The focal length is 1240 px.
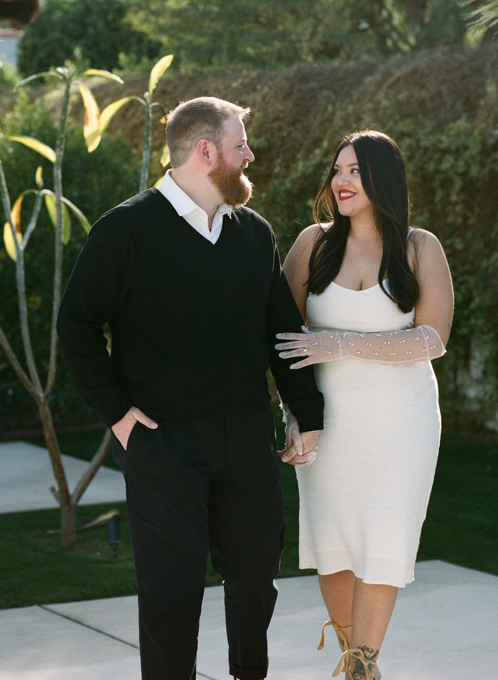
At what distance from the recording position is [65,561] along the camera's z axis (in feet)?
17.9

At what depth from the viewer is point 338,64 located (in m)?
10.6

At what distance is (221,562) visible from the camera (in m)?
3.43

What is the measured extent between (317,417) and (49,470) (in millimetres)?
4385

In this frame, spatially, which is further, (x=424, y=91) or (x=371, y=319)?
(x=424, y=91)

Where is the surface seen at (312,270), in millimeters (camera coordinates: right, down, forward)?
(189, -206, 3674)

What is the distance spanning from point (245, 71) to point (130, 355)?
8524 millimetres

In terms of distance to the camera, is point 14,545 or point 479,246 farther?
point 479,246

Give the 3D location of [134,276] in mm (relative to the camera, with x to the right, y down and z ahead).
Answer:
(-293, -162, 3191)

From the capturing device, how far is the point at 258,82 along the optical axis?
10.6 m

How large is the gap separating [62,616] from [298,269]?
70.6 inches

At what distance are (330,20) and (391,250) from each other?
1737 cm

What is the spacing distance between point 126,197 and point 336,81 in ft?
6.48

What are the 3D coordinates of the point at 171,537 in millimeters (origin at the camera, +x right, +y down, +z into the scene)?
(-199, 507, 3197)

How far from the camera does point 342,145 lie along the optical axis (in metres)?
3.64

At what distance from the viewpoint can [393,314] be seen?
3.53 metres

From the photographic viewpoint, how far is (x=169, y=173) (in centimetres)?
333

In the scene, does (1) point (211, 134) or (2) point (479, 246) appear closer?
(1) point (211, 134)

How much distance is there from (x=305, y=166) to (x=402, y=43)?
1194 cm

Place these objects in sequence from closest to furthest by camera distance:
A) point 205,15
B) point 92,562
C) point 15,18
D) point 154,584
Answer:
1. point 154,584
2. point 92,562
3. point 15,18
4. point 205,15

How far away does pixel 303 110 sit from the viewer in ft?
33.2

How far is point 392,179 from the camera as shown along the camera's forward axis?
3.54 meters

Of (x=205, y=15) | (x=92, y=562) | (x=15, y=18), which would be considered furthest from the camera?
(x=205, y=15)
